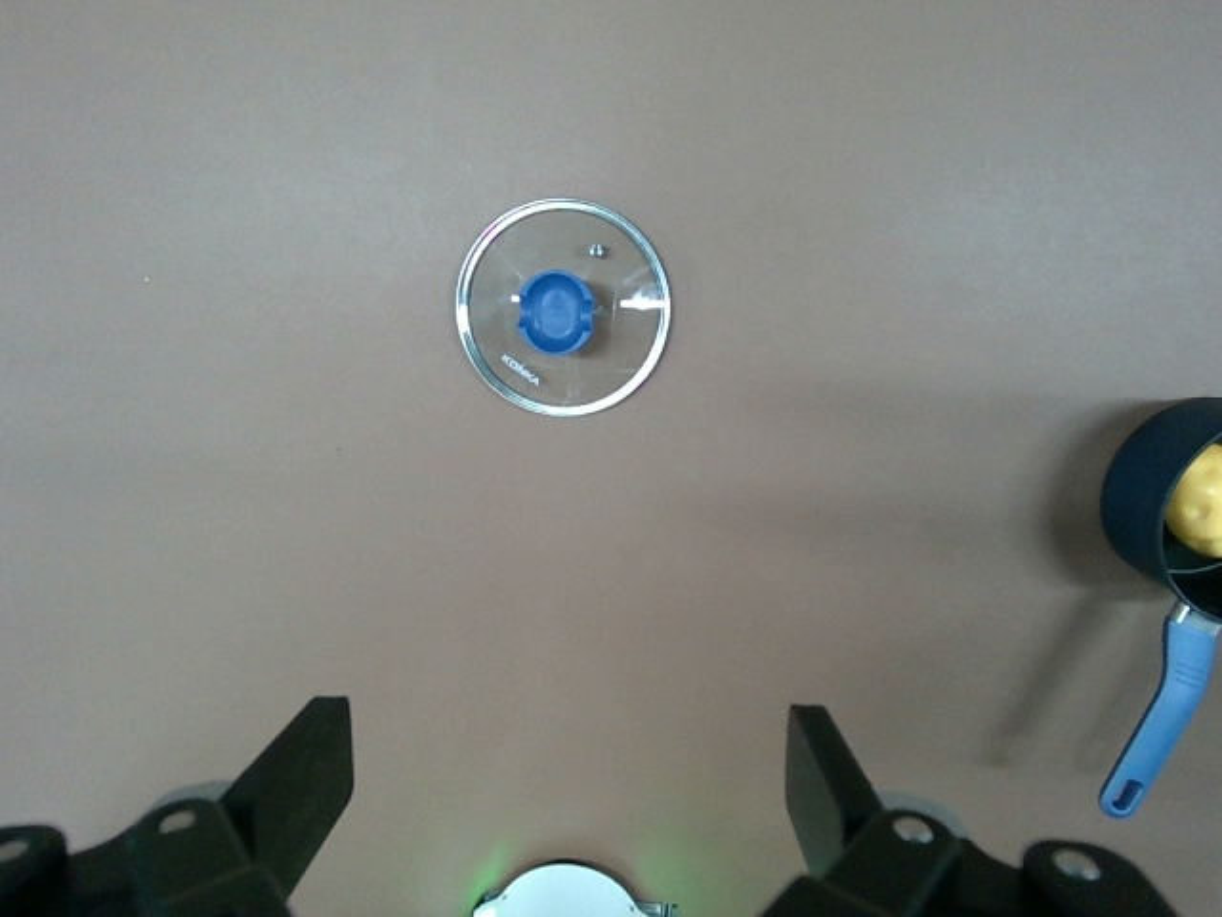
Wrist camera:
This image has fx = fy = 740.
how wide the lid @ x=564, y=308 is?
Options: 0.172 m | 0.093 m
0.172 m
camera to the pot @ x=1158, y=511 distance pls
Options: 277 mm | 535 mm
535 mm
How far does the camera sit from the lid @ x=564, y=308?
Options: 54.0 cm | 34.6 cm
54.0 cm
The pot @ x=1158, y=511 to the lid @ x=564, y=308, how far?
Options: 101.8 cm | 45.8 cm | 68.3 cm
45.8 cm
